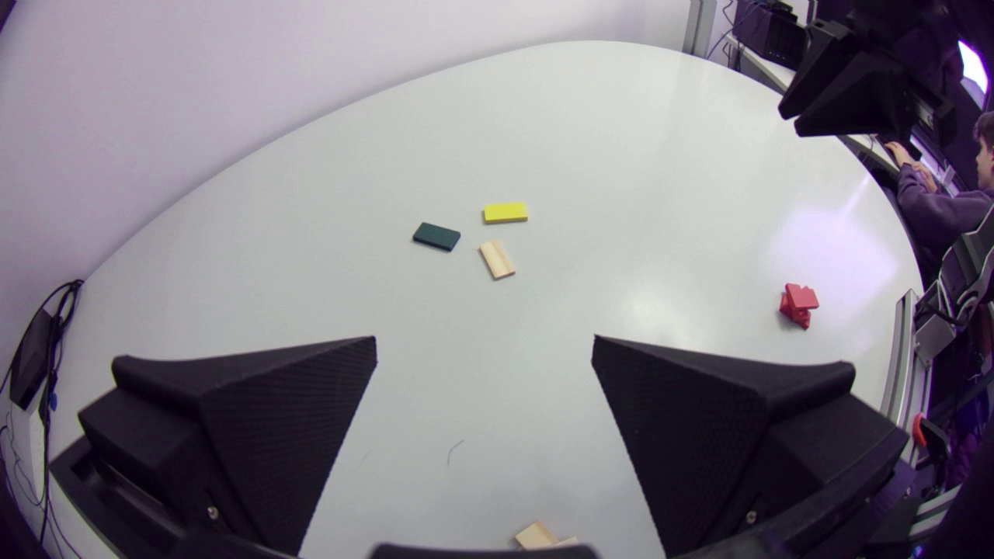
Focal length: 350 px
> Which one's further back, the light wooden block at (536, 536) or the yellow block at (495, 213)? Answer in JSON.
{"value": "yellow block"}
